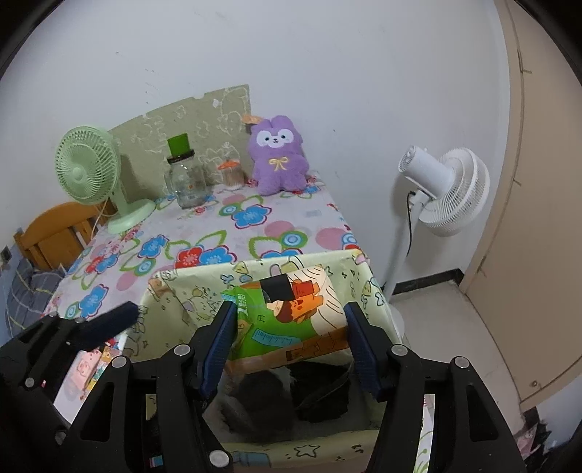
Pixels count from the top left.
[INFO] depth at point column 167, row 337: 17.4cm
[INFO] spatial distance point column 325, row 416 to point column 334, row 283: 11.7cm
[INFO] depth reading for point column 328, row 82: 48.3cm
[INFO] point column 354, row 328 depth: 9.4cm
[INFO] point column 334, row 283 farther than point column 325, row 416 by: 6.3cm
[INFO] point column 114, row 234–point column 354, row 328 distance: 65.3cm
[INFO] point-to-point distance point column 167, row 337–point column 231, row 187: 47.5cm
